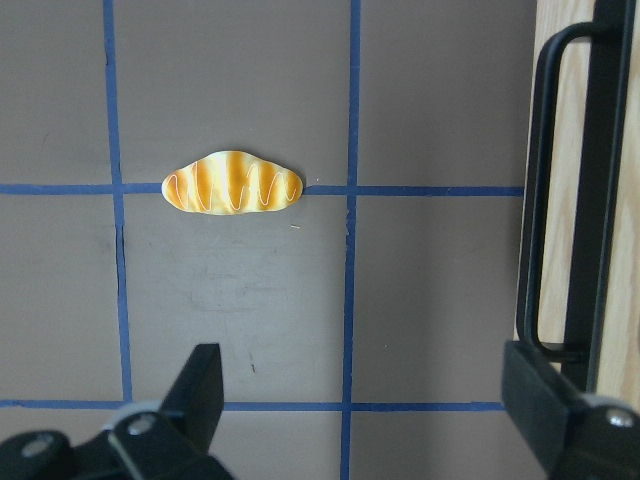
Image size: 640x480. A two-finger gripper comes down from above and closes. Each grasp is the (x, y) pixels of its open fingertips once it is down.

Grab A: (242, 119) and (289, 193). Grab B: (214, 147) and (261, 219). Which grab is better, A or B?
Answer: B

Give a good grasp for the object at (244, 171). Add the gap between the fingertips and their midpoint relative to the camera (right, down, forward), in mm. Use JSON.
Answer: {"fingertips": [[229, 139], [238, 222]], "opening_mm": 81, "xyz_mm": [-91, -55, 455]}

